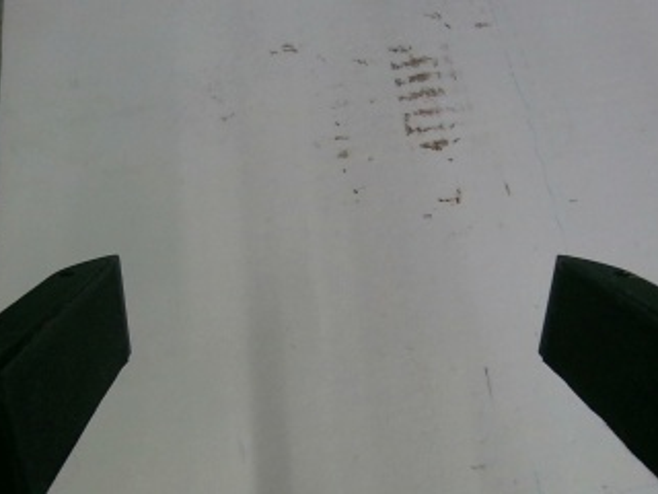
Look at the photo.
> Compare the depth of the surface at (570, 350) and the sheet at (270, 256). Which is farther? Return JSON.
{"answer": "sheet at (270, 256)"}
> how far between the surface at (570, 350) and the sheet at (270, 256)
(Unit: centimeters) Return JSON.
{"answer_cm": 15.8}
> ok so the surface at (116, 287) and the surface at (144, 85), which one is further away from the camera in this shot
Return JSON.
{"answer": "surface at (144, 85)"}
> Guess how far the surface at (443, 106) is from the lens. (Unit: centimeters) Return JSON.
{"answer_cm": 27.0}
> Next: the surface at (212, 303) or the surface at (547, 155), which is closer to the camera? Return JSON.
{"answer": "surface at (212, 303)"}
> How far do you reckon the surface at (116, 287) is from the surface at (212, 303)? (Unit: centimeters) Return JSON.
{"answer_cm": 13.5}
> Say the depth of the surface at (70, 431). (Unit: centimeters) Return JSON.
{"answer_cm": 7.0}
